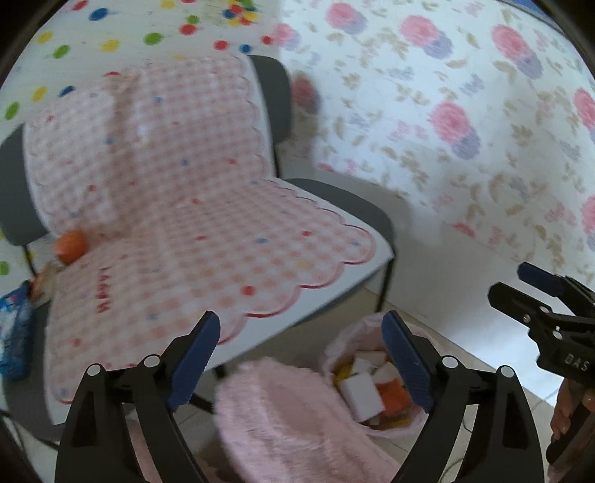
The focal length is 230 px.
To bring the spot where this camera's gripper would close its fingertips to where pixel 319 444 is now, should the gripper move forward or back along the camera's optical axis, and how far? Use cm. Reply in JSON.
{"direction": "forward", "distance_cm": 2.9}

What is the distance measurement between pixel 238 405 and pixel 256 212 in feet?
1.112

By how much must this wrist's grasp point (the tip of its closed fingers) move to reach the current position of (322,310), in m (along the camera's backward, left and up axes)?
(-0.164, -0.031, -0.040)

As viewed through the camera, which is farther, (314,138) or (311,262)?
(314,138)

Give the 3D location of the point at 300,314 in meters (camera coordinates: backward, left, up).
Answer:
(-0.273, -0.002, -0.074)

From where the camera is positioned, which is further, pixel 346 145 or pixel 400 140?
pixel 346 145

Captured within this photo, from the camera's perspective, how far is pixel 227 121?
0.443m

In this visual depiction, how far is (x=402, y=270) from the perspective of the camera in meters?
0.741

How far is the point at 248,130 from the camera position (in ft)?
1.583

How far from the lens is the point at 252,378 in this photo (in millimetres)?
209

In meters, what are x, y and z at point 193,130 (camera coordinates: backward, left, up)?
(-0.406, 0.228, 0.264)

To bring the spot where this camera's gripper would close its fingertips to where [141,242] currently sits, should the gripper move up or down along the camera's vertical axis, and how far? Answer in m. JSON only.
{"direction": "up", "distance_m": 0.054}

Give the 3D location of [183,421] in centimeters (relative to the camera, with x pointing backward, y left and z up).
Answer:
(-47.4, 34.0, -49.4)

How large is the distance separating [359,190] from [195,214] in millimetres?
518

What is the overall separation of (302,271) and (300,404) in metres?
0.172

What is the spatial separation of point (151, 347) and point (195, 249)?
0.560ft

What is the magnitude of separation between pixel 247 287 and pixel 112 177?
36.5 cm

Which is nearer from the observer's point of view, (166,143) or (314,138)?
(166,143)

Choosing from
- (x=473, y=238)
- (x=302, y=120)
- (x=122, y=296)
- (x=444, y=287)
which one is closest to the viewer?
(x=122, y=296)

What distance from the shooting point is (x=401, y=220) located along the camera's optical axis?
66.0 centimetres

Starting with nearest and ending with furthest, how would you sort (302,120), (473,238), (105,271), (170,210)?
(105,271), (170,210), (473,238), (302,120)

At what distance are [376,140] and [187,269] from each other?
600 millimetres

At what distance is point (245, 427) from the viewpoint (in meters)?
0.173

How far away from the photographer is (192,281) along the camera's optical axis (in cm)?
27.4

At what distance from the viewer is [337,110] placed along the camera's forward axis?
2.034ft

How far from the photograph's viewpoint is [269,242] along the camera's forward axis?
35.8 centimetres

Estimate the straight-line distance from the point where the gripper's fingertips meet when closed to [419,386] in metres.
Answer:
0.080
